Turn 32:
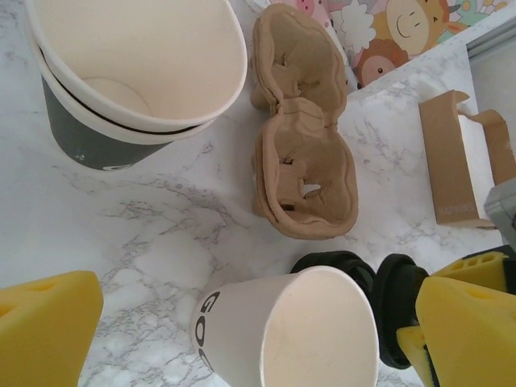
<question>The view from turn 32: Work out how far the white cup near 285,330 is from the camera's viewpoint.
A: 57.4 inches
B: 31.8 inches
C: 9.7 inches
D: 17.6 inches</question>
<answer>C</answer>
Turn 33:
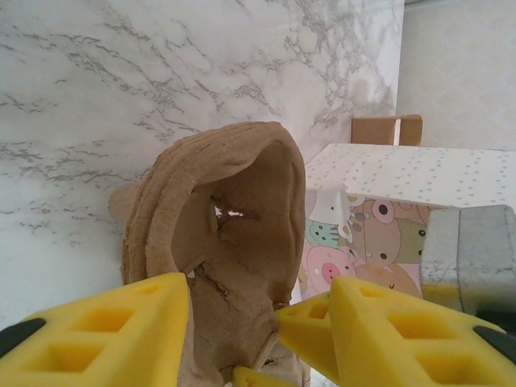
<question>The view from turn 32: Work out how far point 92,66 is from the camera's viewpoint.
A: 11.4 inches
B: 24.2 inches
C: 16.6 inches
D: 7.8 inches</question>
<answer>D</answer>
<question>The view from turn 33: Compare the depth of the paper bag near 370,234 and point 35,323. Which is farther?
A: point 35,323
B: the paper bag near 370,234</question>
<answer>B</answer>
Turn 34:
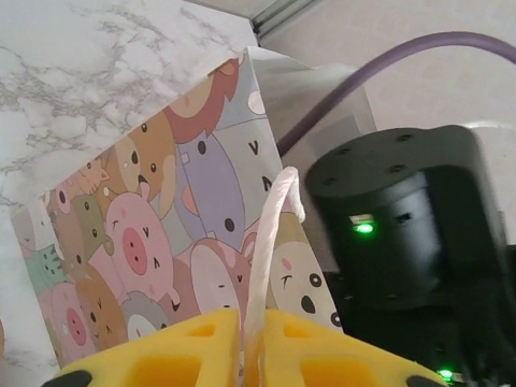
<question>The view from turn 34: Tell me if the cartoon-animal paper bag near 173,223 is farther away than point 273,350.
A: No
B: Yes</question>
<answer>B</answer>
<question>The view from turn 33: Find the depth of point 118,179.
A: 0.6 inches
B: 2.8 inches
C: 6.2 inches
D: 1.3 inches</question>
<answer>C</answer>
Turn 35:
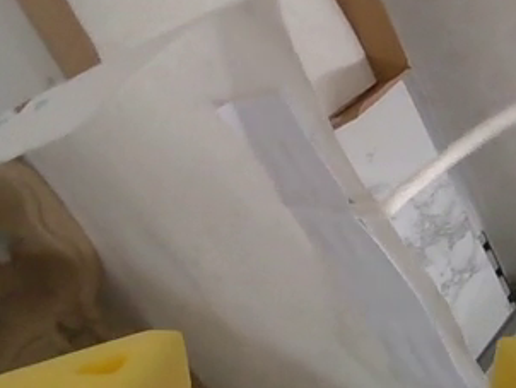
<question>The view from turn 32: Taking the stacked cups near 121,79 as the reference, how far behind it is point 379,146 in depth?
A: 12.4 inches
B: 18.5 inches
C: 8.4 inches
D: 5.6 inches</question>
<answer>C</answer>
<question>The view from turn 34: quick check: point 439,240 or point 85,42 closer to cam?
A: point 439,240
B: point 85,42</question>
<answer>A</answer>
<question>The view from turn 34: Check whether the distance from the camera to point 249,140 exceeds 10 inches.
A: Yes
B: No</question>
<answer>B</answer>
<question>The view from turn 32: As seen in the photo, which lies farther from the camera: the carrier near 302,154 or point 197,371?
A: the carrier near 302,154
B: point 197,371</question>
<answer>A</answer>
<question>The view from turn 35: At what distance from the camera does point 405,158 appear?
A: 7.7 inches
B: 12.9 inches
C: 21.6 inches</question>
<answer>C</answer>
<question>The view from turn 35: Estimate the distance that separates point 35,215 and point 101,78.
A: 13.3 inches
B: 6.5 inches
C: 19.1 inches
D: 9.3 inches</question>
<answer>D</answer>
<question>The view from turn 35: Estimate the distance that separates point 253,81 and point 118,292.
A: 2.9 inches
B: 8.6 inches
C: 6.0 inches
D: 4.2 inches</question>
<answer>B</answer>
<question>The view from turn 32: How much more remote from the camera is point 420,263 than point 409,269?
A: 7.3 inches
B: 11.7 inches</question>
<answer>A</answer>
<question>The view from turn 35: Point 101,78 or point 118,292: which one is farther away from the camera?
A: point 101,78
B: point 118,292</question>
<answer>B</answer>
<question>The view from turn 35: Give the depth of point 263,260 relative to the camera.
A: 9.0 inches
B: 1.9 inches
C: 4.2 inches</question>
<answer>A</answer>
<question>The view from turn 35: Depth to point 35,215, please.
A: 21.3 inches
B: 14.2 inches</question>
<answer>B</answer>
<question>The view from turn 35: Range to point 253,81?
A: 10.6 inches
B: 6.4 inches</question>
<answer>B</answer>
